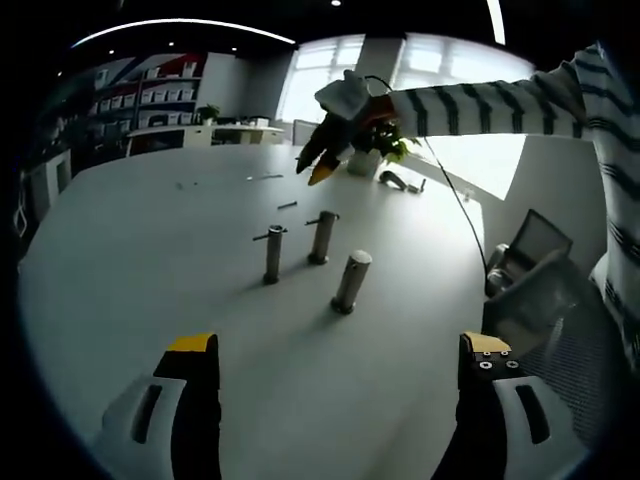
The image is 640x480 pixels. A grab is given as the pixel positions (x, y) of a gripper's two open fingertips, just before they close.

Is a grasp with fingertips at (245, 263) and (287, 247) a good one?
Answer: Yes

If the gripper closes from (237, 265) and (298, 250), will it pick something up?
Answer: Yes

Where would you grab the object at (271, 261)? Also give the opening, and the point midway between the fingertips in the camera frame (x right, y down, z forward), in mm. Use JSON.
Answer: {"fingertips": [[257, 249], [283, 263]], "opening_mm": 34, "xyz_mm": [-64, 12, 204]}

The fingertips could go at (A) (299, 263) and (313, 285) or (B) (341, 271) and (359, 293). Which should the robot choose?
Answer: B

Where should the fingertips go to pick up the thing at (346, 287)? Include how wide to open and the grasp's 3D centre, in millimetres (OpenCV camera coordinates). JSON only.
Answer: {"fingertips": [[330, 274], [370, 290]], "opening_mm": 41, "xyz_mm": [16, 36, 198]}

